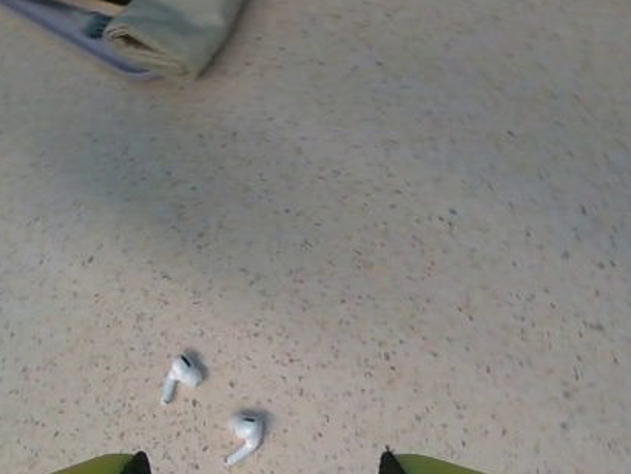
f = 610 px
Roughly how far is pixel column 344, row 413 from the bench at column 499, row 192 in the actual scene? Straight-line distance, pixel column 344, row 413 to the bench at column 499, row 192: 17.4 centimeters.
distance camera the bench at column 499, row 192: By my estimate, the bench at column 499, row 192 is 40.7 centimeters from the camera.
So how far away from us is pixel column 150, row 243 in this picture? The photo places pixel column 150, row 243 at a depth of 42.8 centimeters.
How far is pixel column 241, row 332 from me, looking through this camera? In camera coordinates, pixel column 241, row 332 has a depth of 39.0 centimeters.
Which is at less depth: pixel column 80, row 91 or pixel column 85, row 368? Checking pixel column 80, row 91 against pixel column 85, row 368, the one with less depth is pixel column 85, row 368.
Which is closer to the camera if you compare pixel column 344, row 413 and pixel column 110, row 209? Pixel column 344, row 413 and pixel column 110, row 209 differ in depth, and the closer of them is pixel column 344, row 413.
